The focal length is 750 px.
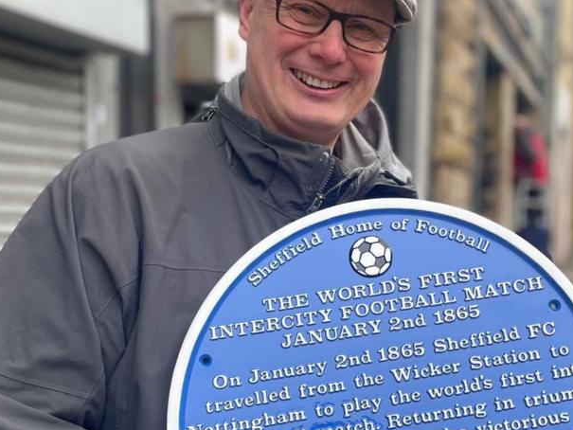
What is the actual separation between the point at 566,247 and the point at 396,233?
22.2 metres

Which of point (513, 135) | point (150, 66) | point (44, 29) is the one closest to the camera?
point (44, 29)

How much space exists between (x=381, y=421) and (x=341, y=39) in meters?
0.79

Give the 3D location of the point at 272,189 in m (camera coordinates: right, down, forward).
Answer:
(-0.03, -0.05, 1.60)

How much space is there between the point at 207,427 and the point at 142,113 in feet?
11.2

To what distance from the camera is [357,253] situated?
1.53 m

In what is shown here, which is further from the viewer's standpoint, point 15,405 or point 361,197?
point 361,197

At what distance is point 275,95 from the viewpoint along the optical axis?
5.32 feet

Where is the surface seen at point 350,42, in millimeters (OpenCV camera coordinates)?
(139, -371, 1620)

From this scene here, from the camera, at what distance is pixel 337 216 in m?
1.53

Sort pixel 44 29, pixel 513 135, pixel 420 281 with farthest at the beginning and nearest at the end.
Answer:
pixel 513 135 → pixel 44 29 → pixel 420 281

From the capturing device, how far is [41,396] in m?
1.33

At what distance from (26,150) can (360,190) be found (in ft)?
8.66

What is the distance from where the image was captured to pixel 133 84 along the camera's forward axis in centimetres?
454

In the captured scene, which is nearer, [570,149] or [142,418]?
[142,418]

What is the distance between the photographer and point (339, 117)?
1643 millimetres

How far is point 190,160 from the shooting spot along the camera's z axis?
158 cm

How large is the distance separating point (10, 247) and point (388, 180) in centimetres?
78

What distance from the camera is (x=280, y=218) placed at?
1595 millimetres

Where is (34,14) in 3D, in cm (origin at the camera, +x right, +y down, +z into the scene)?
(-109, -87, 340)

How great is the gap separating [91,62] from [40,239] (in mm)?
2930

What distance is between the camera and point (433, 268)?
1553mm

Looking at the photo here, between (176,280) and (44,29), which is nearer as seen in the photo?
(176,280)
